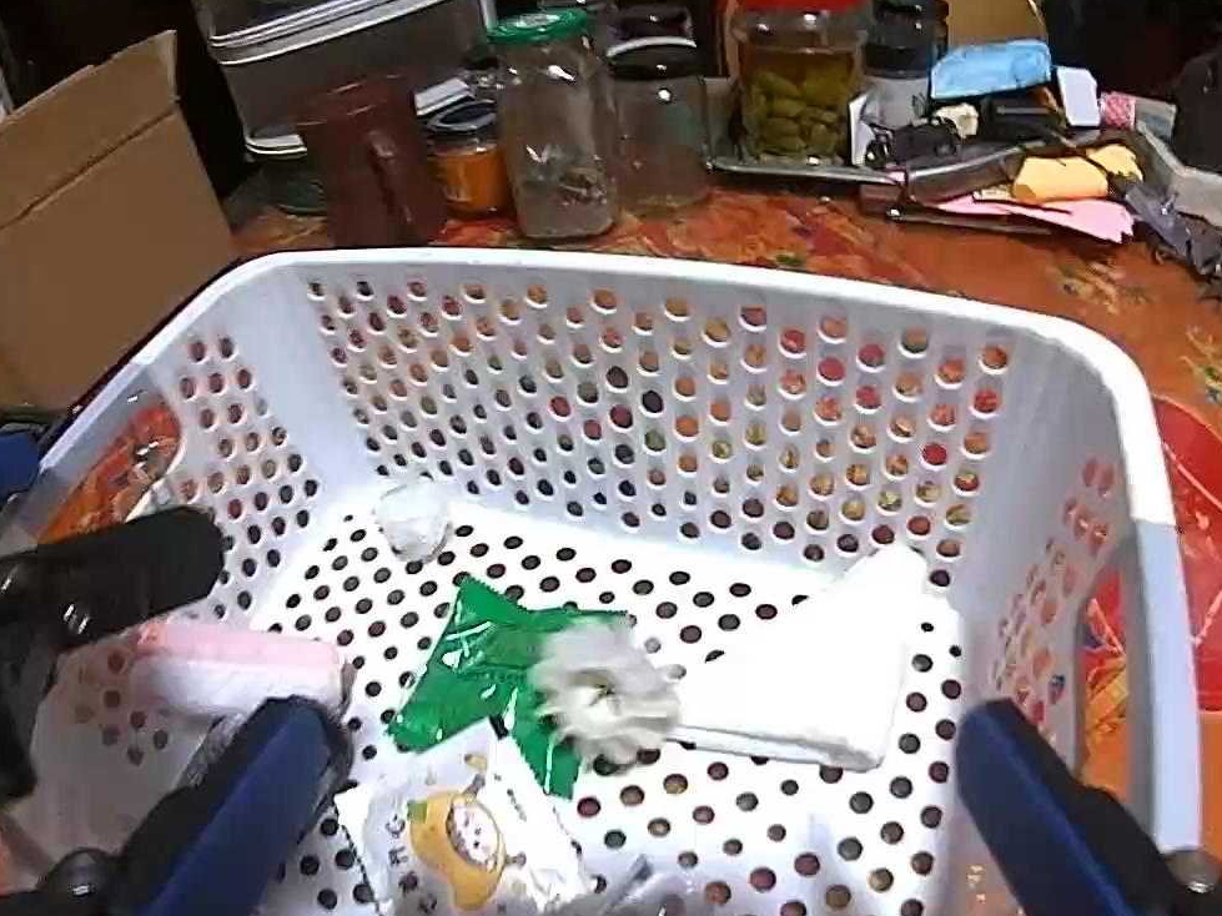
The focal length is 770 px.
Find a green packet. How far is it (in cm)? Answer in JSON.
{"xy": [486, 663], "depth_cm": 25.1}
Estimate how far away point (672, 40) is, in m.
0.495
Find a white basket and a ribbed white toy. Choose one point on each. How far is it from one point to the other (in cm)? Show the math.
White basket: pixel (1135, 426), depth ≈ 15.0 cm
Ribbed white toy: pixel (604, 688), depth ≈ 22.9 cm
Offset across the image ≈ 14.6 cm
Depth offset = 22.9 - 15.0 = 7.9 cm
Total distance = √(offset across the image² + depth offset²) = √(14.6² + 7.9²) = 16.6 cm
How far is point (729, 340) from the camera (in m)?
0.221
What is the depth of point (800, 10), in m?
0.419
